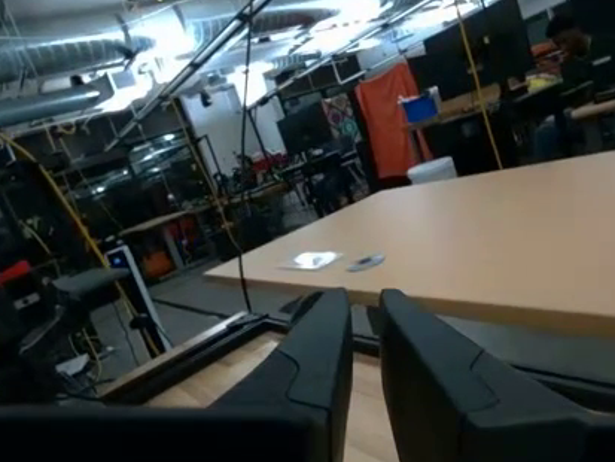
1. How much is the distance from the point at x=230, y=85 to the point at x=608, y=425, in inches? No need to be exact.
Straight line: 226 inches.
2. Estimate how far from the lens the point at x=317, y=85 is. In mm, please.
Roughly 5460 millimetres.
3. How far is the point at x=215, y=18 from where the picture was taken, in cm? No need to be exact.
The camera is 467 centimetres from the point at x=215, y=18.
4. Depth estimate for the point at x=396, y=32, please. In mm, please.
It's 5340 millimetres away.
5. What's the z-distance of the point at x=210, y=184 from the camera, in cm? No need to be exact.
The depth is 540 centimetres.
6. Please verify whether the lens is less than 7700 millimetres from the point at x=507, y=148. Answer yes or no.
Yes.
